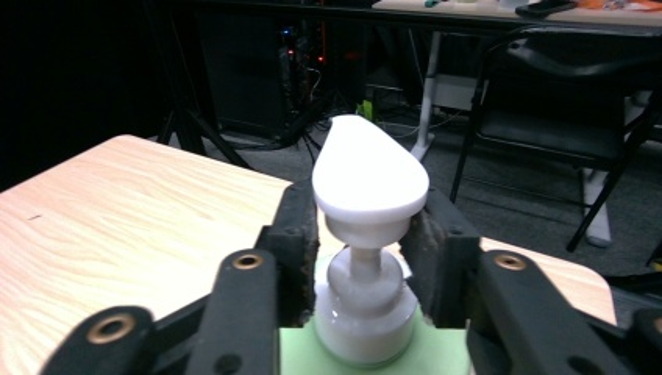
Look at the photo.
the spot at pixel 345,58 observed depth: 1.778 metres.
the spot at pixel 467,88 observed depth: 1.479 metres.
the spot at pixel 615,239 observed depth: 1.208 metres.
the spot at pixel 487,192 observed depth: 1.439 metres.
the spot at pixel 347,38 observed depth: 1.702 metres.
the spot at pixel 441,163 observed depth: 1.657 metres.
